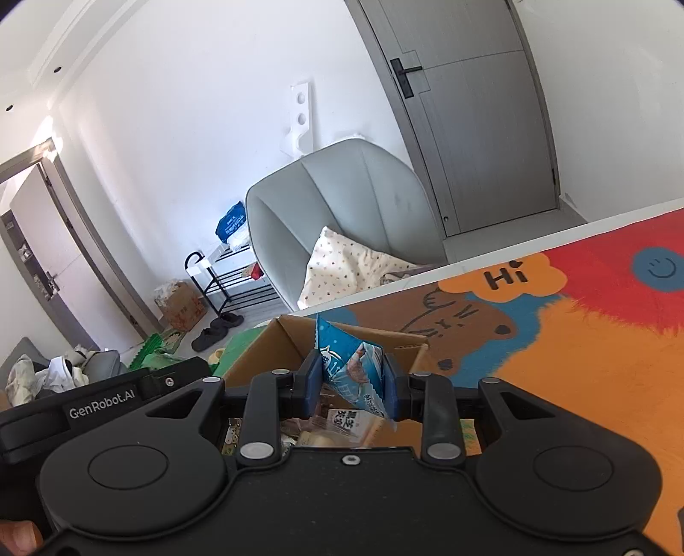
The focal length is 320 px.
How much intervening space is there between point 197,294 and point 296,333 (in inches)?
92.98

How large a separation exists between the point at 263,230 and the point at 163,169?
5.367 feet

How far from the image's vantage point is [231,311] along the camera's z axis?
217.3cm

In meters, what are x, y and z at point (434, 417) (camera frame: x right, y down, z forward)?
(0.020, 0.033, 0.071)

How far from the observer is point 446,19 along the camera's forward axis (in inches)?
45.51

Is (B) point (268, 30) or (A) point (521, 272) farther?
(B) point (268, 30)

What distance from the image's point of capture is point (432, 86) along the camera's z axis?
4.555ft

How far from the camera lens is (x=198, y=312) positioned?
90.34 inches

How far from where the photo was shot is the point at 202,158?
1733 millimetres

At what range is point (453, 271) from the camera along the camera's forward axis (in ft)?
1.358

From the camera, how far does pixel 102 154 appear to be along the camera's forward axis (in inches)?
68.12

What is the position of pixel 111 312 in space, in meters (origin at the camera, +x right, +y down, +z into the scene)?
(-2.123, 0.264, 2.232)

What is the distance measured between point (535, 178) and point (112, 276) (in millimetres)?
3120

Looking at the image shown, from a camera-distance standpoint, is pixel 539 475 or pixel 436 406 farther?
pixel 436 406

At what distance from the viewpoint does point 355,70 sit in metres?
1.382

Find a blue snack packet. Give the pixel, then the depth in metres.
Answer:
(349, 364), 0.123 metres

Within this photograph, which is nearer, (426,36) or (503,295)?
(503,295)

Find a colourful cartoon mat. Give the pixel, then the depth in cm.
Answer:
[576, 334], 25.1 cm

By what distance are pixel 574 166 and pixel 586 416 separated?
1624 millimetres
